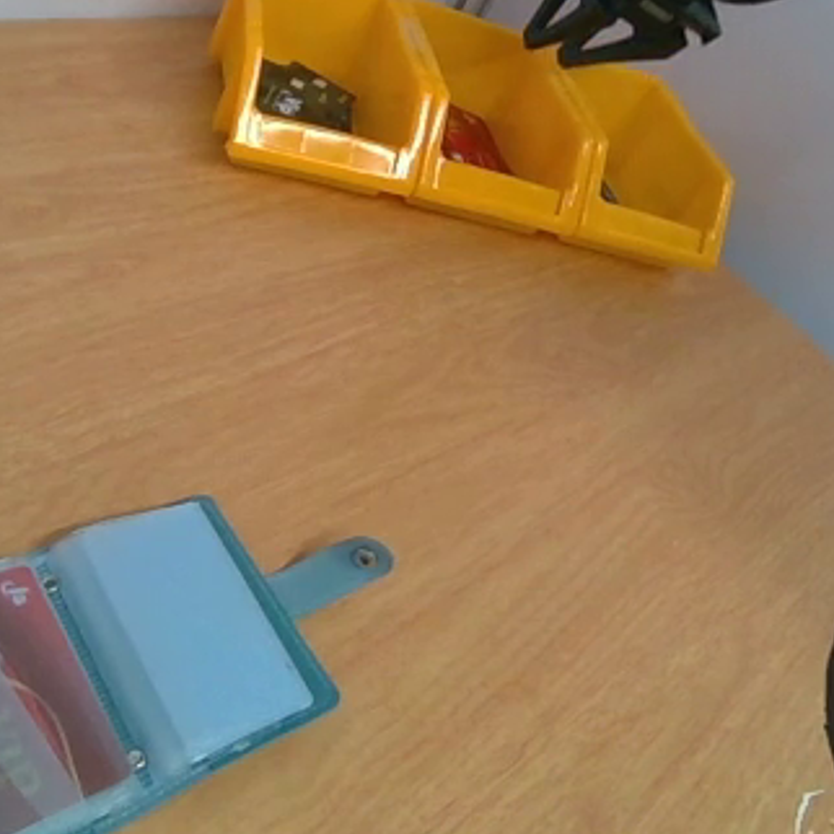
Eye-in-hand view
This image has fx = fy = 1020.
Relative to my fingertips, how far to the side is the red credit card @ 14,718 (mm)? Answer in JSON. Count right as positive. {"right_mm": -111}
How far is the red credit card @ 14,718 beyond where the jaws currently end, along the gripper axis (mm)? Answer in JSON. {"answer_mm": 158}
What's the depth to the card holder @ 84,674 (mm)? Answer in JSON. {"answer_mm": 346}
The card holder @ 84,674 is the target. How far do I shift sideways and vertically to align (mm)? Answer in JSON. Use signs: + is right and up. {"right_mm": -94, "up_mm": -197}
